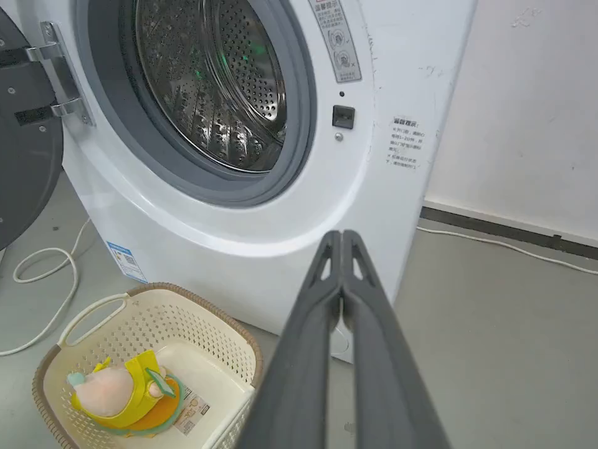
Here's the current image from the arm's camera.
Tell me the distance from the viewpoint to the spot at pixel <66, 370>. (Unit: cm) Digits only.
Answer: 49.5
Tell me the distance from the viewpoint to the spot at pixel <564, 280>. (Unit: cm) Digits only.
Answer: 70.8
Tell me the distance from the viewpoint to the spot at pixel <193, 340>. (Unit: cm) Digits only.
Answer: 62.7
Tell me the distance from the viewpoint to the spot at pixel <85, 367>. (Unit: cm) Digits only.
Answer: 52.5
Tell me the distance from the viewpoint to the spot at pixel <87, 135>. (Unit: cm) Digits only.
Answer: 51.5
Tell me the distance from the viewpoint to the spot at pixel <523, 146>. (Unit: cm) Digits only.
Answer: 68.0
